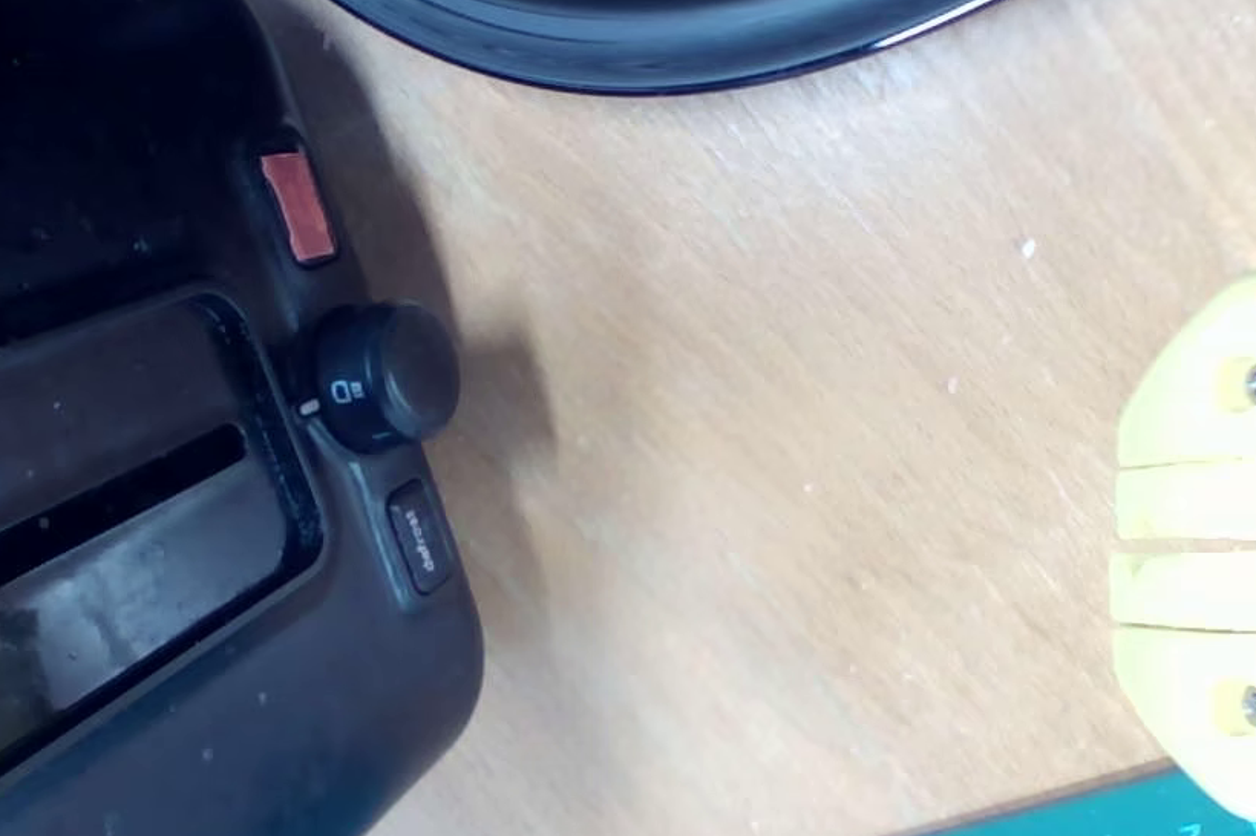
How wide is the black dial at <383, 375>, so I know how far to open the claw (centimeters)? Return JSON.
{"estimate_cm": 3.6}
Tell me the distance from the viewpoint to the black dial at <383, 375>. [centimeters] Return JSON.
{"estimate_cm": 26.1}
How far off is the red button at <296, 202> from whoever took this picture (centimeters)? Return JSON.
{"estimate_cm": 27.7}
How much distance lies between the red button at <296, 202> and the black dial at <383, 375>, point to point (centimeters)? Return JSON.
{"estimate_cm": 5.3}
